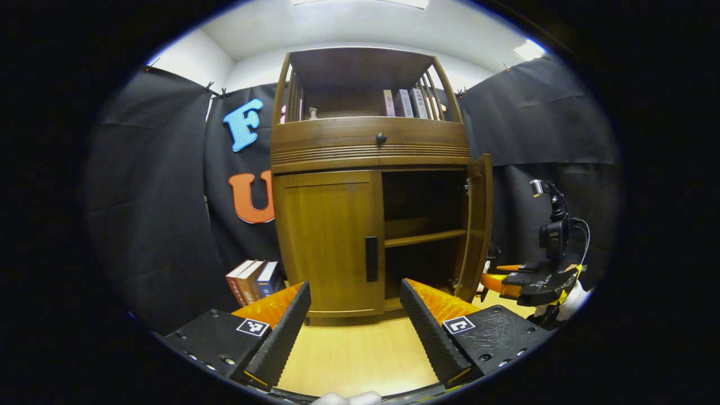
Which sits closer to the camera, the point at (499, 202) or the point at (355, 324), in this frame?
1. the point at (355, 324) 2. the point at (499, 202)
1

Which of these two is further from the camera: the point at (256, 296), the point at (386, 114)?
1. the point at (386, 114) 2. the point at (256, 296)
1

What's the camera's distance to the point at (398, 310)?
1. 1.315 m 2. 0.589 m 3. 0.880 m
2

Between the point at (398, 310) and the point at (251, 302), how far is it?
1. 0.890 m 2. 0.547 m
2

